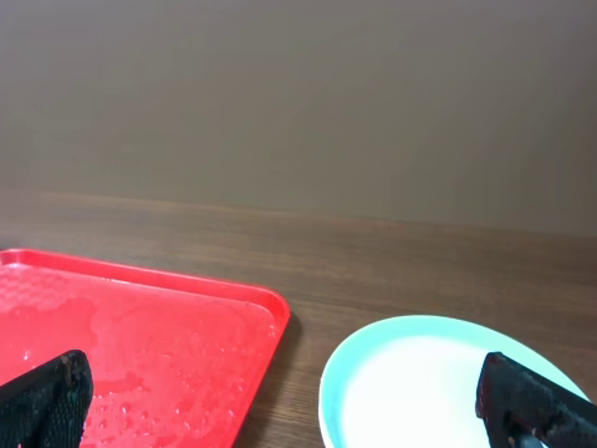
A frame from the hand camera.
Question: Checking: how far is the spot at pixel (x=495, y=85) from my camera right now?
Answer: about 20.3 inches

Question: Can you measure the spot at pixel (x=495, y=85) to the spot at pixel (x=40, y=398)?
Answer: about 22.6 inches

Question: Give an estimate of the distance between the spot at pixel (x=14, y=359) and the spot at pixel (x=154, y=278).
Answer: about 5.9 inches

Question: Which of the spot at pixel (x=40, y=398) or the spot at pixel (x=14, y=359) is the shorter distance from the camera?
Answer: the spot at pixel (x=40, y=398)

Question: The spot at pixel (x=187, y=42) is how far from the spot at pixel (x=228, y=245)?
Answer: about 11.8 inches

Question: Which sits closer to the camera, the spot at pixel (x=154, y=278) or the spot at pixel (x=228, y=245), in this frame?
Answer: the spot at pixel (x=154, y=278)

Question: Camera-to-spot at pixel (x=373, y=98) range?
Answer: about 21.8 inches

